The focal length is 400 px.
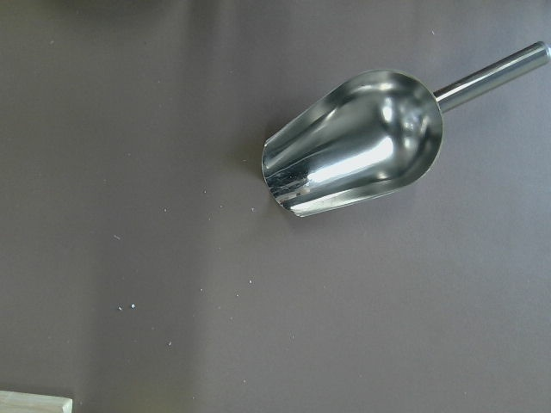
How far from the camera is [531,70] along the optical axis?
1.012 ft

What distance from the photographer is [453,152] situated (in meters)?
0.356

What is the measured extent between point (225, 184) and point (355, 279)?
0.465 ft

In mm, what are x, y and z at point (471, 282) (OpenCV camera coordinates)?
(174, 69, 356)

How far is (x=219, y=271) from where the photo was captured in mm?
344

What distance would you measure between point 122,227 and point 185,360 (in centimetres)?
12.6

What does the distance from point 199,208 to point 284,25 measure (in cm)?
17.7

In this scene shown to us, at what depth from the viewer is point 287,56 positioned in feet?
1.143

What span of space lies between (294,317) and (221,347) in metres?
0.068

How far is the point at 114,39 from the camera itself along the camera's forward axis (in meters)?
0.340

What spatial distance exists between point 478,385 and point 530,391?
5.0cm

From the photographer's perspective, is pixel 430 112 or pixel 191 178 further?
pixel 191 178

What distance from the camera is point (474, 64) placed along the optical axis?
35.8 centimetres

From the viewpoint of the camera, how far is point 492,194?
358 mm

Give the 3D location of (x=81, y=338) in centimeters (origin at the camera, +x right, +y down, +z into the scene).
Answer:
(-16.6, 11.4, 33.8)

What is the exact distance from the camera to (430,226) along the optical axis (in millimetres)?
355

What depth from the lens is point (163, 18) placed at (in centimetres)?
34.3

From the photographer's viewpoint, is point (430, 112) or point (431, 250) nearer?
point (430, 112)

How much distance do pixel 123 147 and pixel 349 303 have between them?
238 mm

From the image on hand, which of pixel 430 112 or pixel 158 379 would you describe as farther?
pixel 158 379

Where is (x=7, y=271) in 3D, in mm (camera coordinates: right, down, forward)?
(-227, 56, 335)
